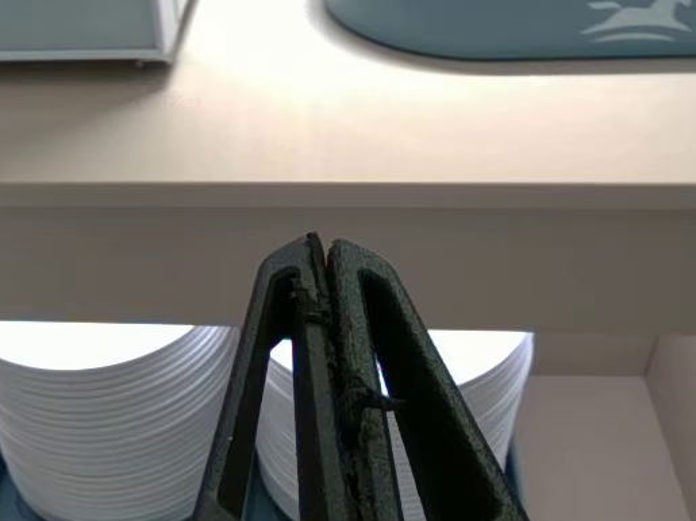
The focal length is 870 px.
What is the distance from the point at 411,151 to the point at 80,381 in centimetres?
36.1

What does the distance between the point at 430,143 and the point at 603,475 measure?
0.569 metres

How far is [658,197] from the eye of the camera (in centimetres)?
42.6

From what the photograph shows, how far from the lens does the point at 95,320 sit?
0.481 metres

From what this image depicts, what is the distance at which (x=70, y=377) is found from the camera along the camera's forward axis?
2.181ft

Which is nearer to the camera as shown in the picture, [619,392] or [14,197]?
[14,197]

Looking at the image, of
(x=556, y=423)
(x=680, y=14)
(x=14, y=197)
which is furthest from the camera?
(x=556, y=423)

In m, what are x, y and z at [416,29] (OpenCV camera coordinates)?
(0.037, -0.130, 0.513)

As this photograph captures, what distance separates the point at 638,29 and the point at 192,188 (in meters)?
0.260

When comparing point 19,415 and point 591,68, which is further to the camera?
point 19,415

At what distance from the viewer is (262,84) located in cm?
49.3

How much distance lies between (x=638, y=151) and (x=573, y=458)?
54.1 cm

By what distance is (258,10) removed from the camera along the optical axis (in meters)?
0.564

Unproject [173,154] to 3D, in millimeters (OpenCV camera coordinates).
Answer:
(-88, -53, 437)

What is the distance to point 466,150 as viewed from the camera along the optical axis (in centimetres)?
44.1

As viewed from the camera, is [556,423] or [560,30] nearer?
[560,30]

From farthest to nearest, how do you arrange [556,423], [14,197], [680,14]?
[556,423]
[680,14]
[14,197]

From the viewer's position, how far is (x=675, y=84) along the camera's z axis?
1.618ft

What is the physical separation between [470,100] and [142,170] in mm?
177

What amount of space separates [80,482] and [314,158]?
44.8 cm

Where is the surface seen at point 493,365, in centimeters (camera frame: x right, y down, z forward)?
(10.8, 8.0, 68.1)

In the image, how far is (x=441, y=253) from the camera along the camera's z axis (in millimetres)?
444

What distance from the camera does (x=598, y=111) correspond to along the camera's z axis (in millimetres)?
472
